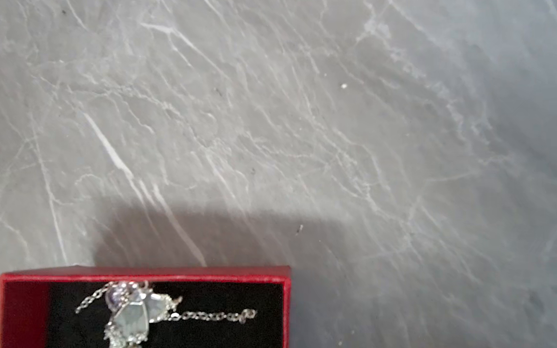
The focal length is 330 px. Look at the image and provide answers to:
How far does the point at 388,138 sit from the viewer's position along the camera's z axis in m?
0.121

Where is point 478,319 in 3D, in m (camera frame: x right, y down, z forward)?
(0.069, 0.047, 0.107)

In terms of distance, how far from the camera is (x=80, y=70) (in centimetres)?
14.1

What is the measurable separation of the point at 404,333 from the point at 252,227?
0.065 m

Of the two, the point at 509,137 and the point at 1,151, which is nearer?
the point at 509,137

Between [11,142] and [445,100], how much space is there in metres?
0.173

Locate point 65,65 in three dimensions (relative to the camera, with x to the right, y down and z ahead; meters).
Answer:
(-0.088, -0.041, 0.142)

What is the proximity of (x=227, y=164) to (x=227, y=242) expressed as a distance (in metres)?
0.028

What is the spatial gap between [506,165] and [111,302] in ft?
0.465

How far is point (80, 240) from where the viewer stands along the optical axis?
5.05 inches

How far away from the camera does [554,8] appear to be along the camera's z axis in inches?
4.83

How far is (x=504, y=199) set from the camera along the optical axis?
113mm

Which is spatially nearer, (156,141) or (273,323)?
(273,323)

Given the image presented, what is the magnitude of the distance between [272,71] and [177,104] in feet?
0.129

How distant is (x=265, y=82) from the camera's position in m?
0.131

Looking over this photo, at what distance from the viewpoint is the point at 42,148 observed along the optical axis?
0.137 m

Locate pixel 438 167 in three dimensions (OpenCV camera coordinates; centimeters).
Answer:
(5.8, -0.2, 11.7)

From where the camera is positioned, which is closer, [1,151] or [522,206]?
[522,206]

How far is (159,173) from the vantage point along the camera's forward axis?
129 mm

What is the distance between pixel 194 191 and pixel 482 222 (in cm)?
10.6

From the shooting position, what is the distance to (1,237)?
0.132 metres
